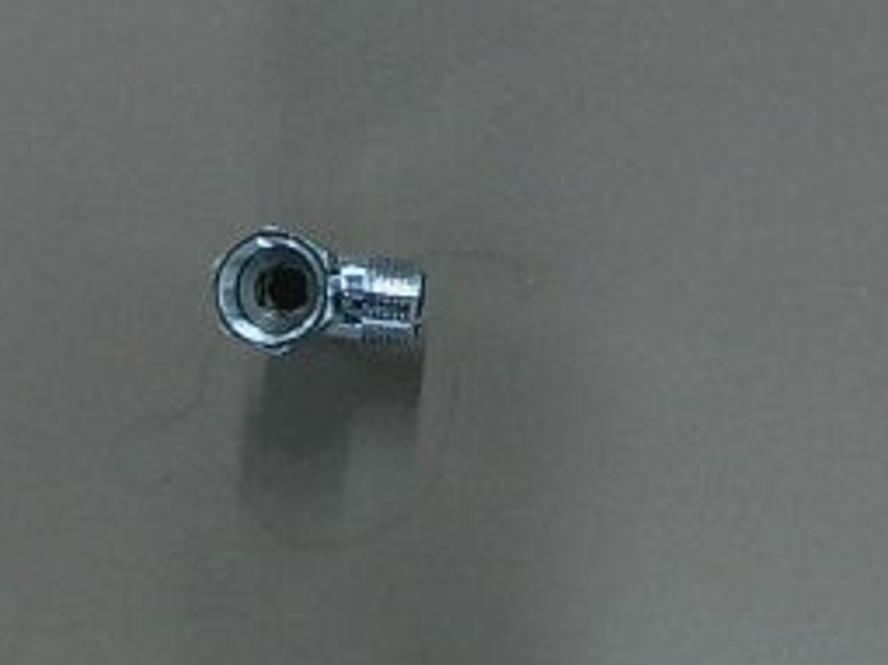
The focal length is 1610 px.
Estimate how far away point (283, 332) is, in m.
0.335
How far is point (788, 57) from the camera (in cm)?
39.1
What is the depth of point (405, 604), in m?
0.383
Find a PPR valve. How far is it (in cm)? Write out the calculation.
Pixel: (283, 290)
Edge pixels: (214, 290), (423, 290)
Size in the image = 423 - 214 = 209 px
Real size ≈ 4.5 cm
Depth = focal length * real size / size in the image = 1610 * 4.5 / 209 = 34.7 cm
